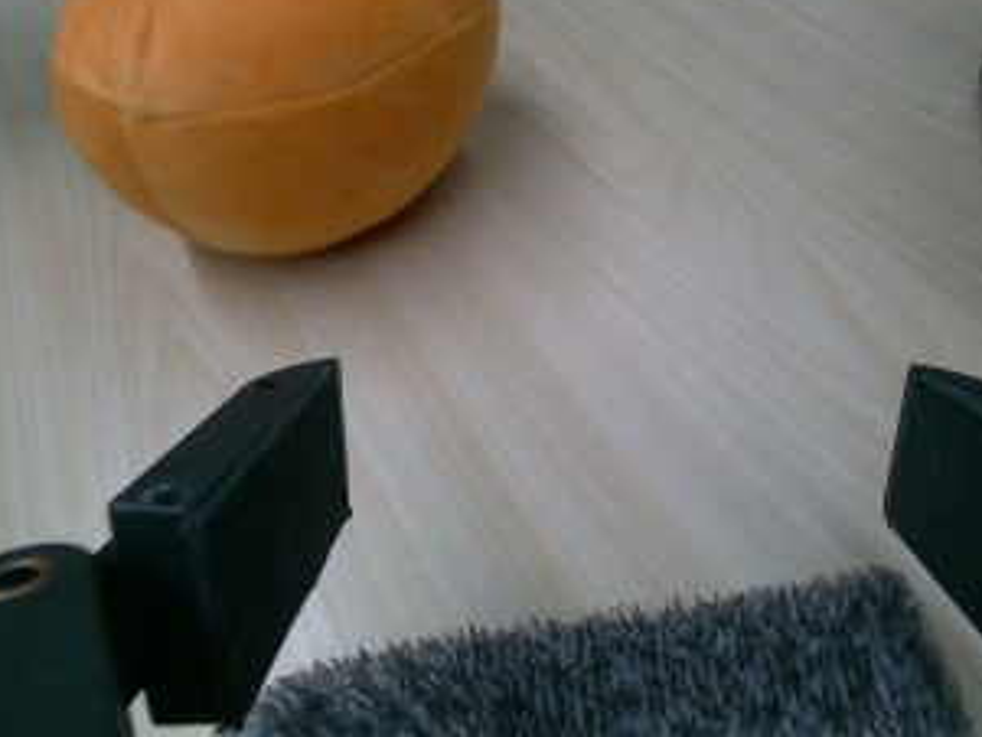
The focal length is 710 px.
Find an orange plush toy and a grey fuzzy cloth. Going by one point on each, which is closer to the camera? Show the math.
Orange plush toy: pixel (272, 76), depth ≈ 17.7 cm
Grey fuzzy cloth: pixel (800, 660), depth ≈ 13.9 cm
Depths: 13.9 < 17.7
Closer to the camera: grey fuzzy cloth
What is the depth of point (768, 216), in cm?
24.1
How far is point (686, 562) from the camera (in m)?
0.167
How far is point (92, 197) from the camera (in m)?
0.269
